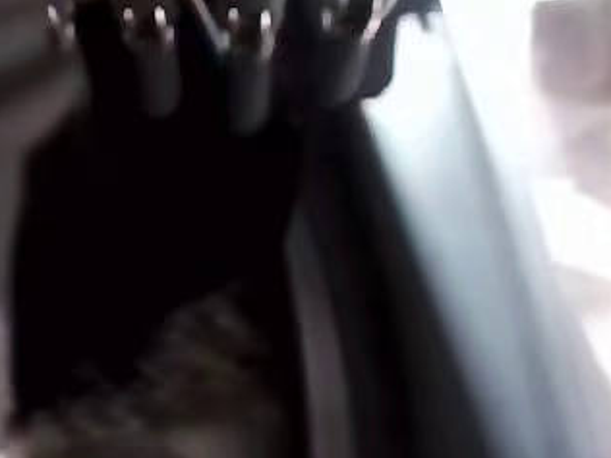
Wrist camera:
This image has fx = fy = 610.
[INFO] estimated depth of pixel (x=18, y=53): 7 cm
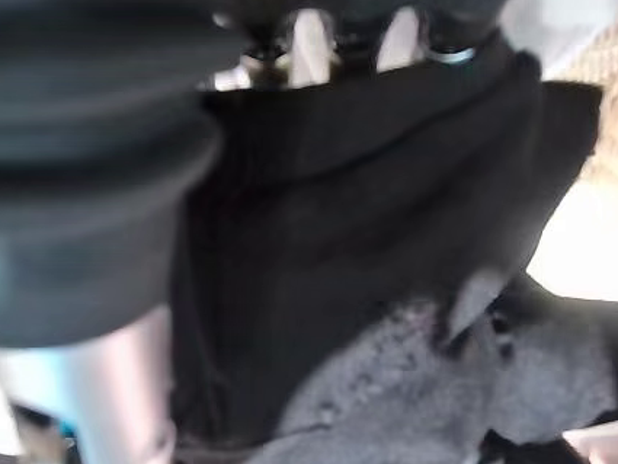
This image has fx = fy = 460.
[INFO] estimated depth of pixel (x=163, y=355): 9 cm
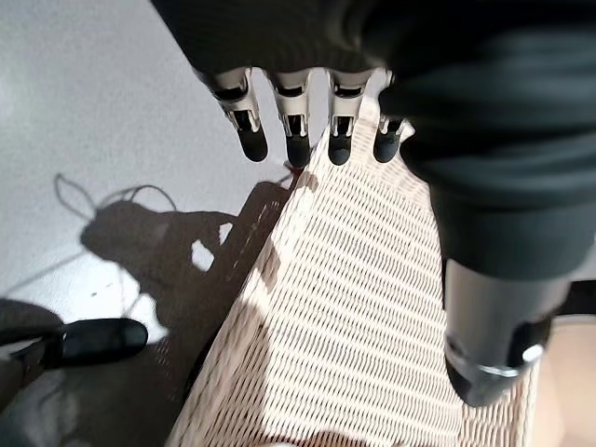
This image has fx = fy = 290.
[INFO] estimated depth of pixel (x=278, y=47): 7 cm
